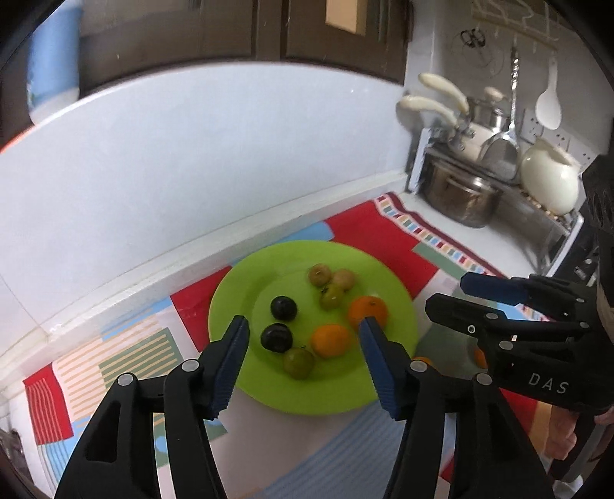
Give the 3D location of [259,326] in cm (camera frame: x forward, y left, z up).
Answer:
(23.5, 4.6, -6.8)

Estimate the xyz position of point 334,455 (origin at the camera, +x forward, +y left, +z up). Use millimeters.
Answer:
(146, -25, -162)

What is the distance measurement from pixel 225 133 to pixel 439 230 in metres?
0.398

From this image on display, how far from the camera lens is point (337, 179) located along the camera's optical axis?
36.0cm

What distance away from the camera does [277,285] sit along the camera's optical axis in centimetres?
27.6

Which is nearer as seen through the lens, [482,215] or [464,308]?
[464,308]

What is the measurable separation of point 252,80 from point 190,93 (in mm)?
66

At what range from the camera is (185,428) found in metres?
0.046

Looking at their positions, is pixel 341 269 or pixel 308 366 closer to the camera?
pixel 308 366

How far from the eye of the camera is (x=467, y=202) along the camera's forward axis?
388 millimetres

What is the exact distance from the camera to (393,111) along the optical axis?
1.147 ft

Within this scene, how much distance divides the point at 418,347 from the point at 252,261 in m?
0.219

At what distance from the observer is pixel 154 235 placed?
21.2cm

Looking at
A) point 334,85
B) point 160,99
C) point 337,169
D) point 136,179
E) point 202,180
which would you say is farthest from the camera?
point 337,169

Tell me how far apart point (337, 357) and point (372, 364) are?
5.18 inches

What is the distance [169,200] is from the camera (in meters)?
0.204

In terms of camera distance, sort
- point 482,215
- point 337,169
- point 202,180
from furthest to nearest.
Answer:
point 482,215
point 337,169
point 202,180

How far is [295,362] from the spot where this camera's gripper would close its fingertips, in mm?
76

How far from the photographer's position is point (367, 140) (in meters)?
0.352

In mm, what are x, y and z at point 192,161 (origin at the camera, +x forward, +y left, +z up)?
(199, 110, 97)

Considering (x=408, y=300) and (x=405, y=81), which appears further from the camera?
(x=405, y=81)

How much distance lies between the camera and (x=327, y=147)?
1.010ft

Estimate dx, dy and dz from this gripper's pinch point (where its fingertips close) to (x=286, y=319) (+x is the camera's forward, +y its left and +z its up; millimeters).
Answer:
(105, 18, -26)

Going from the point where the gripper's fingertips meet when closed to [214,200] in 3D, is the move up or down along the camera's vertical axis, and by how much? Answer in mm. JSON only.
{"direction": "up", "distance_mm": 101}

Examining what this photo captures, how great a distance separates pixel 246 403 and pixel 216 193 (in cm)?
21.5

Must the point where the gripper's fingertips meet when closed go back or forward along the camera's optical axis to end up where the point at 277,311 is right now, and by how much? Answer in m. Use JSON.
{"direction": "forward", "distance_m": 0.100}

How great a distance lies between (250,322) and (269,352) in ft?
0.134
